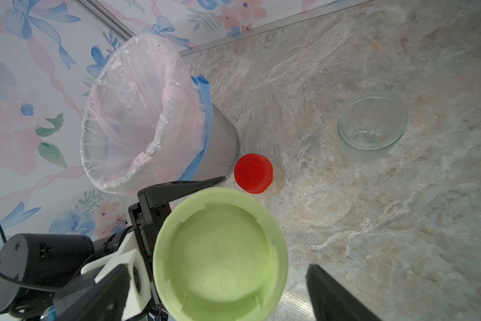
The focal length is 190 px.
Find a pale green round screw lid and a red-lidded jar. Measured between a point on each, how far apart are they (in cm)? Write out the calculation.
Pale green round screw lid: at (221, 260), depth ≈ 11.0 cm
Red-lidded jar: at (253, 172), depth ≈ 34.5 cm
Offset across the image ≈ 7.3 cm
Depth offset = 34.5 - 11.0 = 23.5 cm
Total distance = sqrt(offset across the image^2 + depth offset^2) = sqrt(7.3^2 + 23.5^2) = 24.6 cm
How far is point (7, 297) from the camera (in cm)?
15.5
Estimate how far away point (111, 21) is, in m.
0.660
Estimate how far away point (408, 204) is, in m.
0.324
